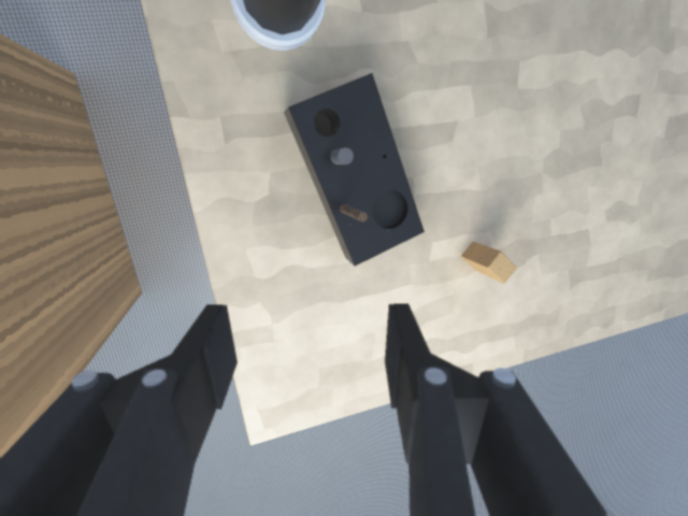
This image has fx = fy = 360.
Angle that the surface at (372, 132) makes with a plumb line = 90°
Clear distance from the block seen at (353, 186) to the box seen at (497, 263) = 8.7cm
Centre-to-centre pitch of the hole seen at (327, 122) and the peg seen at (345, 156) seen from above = 3.4cm
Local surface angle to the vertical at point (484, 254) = 0°
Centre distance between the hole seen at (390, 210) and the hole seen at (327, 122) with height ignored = 11.4cm
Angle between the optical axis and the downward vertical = 21°
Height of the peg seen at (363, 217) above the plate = 6.7cm
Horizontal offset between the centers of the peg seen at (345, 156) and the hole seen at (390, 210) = 8.3cm
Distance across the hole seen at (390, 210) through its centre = 4.3cm
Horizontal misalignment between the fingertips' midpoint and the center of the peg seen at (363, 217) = 8.5cm
